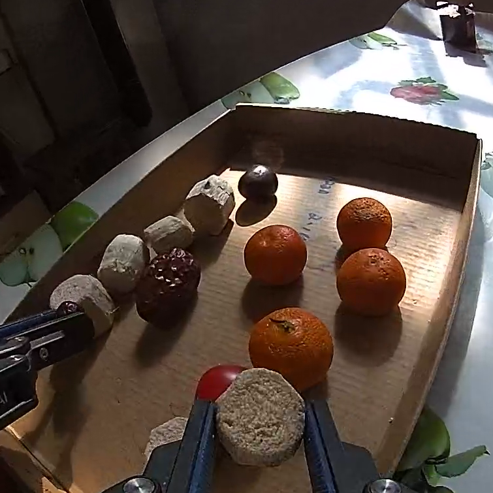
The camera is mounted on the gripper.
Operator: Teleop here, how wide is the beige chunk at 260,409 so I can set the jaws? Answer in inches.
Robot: 1.0 inches
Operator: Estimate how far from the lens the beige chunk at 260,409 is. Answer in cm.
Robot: 11.2 centimeters
